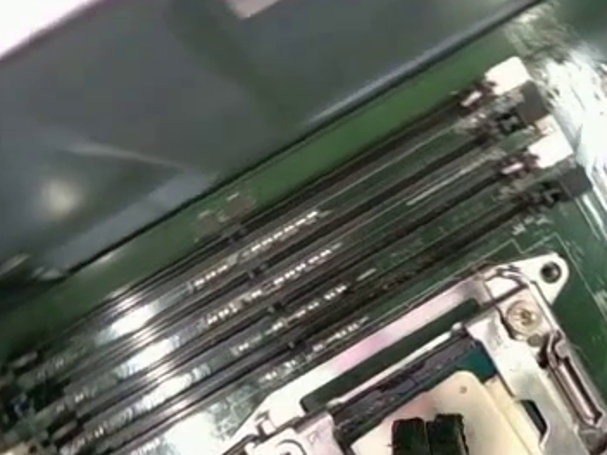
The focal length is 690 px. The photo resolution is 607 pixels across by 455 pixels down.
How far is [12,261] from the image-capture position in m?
0.155

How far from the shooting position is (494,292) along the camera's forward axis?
0.175 meters

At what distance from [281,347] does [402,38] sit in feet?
0.282

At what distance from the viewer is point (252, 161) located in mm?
179

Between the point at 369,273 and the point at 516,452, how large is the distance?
5.8 centimetres

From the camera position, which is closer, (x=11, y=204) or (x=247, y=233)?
(x=11, y=204)

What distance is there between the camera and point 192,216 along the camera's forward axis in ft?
0.595

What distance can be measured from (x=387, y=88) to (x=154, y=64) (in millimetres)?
104

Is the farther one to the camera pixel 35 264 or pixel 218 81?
pixel 35 264

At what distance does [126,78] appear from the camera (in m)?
0.080

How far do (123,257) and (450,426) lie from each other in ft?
0.305

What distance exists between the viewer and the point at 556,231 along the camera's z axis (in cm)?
17.5

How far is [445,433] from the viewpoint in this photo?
0.144 meters

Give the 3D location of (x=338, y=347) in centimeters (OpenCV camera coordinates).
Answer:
(0.9, 3.1, 18.0)

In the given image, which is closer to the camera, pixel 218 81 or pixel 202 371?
pixel 218 81

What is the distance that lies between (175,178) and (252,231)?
0.102 ft

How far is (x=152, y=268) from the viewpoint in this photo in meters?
0.183

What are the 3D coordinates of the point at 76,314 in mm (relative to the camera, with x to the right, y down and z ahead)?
(-58, 22, 185)

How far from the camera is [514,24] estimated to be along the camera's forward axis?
0.174 m

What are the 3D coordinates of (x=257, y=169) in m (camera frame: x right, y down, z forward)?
(-0.012, -0.015, 0.180)

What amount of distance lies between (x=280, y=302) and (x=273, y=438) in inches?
1.35
